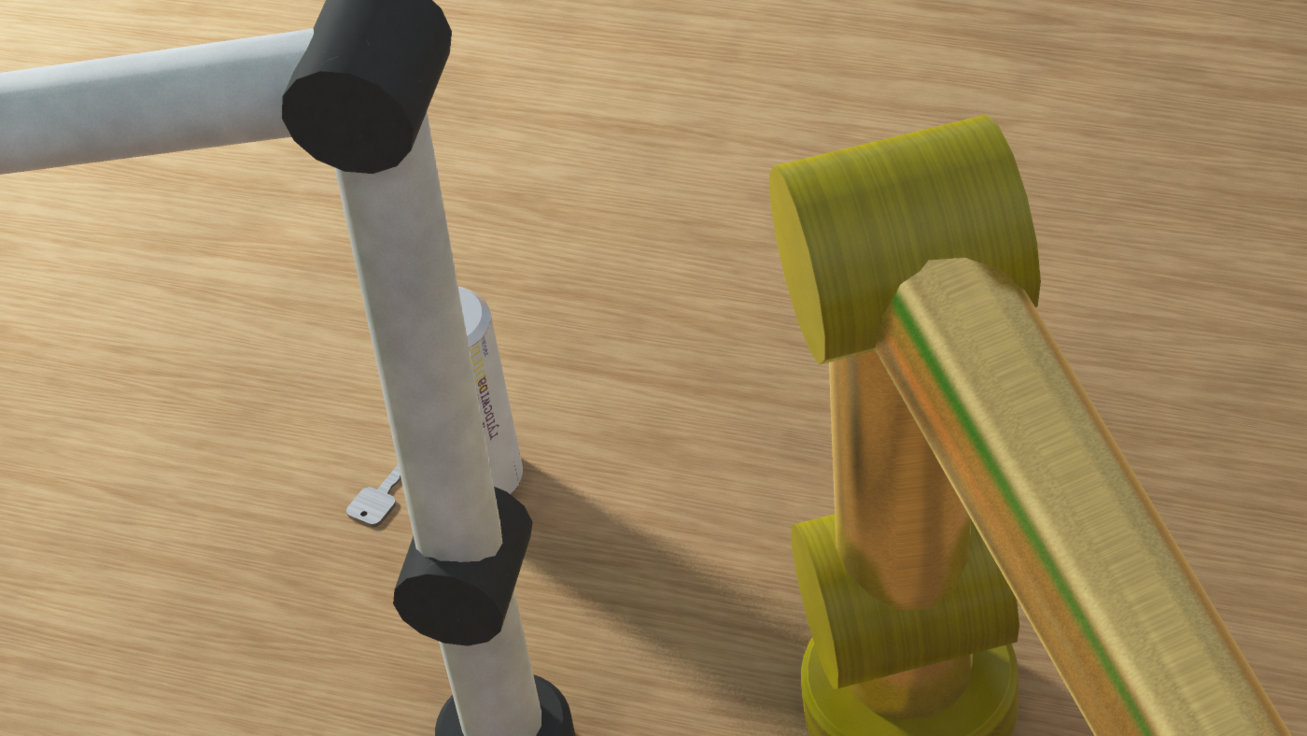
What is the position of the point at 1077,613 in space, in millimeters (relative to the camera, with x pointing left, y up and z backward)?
(-162, -94, -1076)

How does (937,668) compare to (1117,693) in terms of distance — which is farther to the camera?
(937,668)

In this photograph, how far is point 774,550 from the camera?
1.54 metres

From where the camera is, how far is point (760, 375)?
163.4cm

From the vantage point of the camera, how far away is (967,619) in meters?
1.35

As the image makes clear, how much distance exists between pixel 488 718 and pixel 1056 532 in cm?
41.3

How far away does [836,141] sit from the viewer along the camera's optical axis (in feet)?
5.79

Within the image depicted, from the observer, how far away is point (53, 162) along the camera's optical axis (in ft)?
3.79

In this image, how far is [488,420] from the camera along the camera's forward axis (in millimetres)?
1536

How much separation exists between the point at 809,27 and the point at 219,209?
40.1cm

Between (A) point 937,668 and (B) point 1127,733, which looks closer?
(B) point 1127,733

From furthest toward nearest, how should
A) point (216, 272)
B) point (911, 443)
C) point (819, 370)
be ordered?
point (216, 272), point (819, 370), point (911, 443)

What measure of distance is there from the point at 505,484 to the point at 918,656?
1.018 feet

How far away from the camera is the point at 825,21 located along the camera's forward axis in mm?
1845

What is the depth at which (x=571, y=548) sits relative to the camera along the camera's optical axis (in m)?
1.56

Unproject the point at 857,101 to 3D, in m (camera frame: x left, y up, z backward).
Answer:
(-0.130, 0.170, -1.788)

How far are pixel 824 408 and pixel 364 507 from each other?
26.8 cm

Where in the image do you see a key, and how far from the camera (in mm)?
(374, 502), 1594 mm
